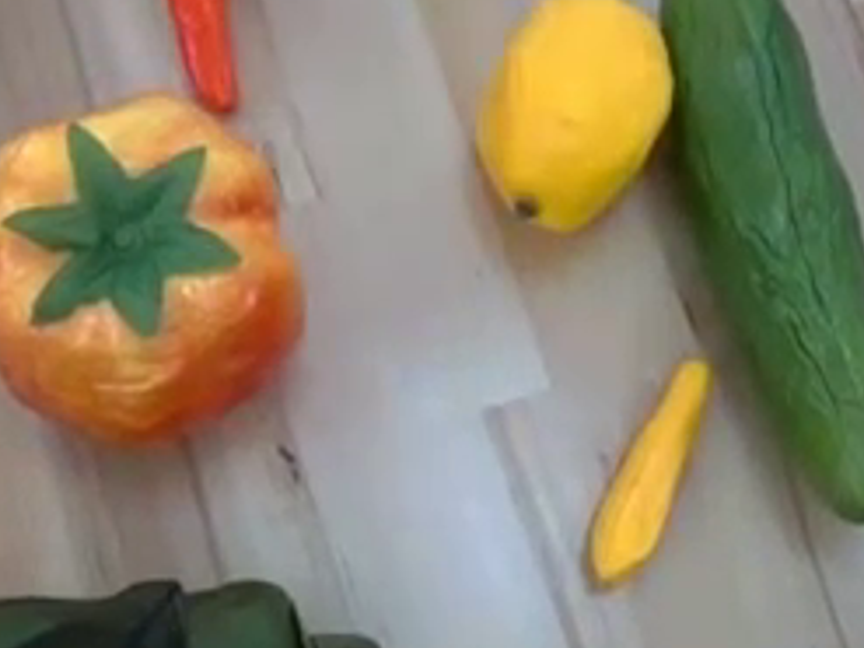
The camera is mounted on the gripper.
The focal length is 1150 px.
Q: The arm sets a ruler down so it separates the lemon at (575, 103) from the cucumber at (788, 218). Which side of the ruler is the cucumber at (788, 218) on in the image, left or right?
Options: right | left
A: right
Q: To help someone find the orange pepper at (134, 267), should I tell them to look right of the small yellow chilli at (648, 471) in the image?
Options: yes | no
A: no
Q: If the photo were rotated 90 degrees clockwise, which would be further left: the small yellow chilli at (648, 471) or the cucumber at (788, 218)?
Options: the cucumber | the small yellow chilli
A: the small yellow chilli
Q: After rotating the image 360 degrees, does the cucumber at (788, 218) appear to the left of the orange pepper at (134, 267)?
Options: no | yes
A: no
